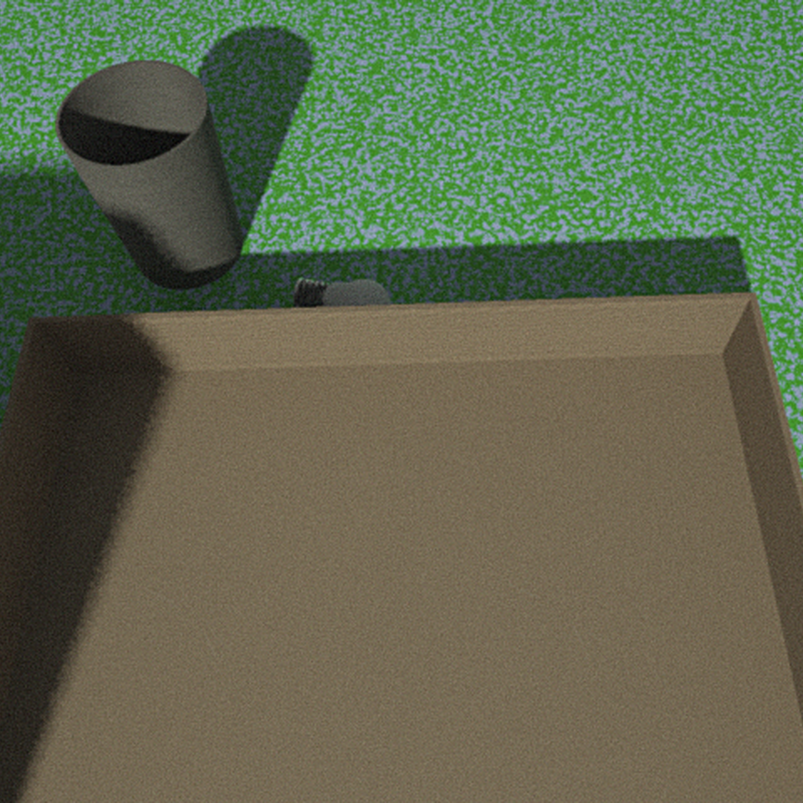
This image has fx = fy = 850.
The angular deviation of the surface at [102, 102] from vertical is 2 deg.
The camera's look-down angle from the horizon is 61 deg.
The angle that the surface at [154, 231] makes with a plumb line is 3 deg.
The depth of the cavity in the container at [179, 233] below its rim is 6.0 cm.
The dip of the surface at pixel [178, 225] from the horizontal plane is 87 deg.
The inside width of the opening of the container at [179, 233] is 4.6 cm.
